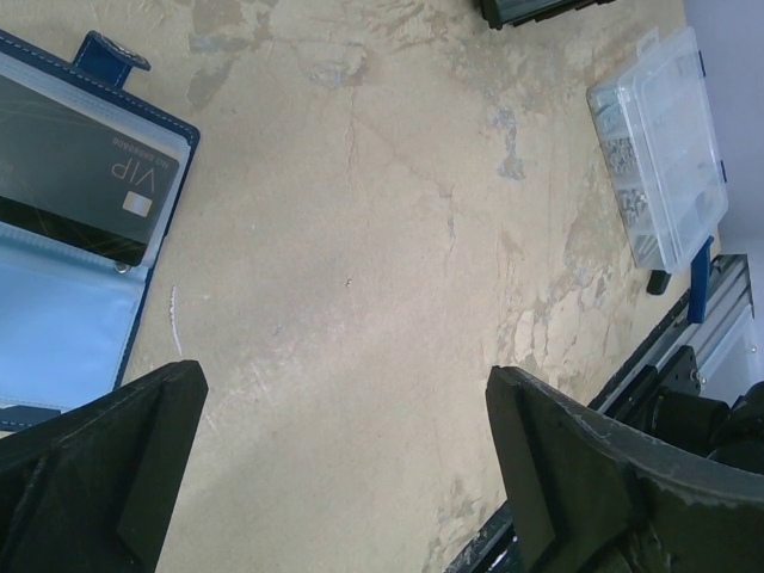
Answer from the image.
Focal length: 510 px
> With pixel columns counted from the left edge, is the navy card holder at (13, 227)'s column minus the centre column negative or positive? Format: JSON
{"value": "negative"}
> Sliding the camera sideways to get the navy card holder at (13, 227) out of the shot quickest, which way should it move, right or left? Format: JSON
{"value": "right"}
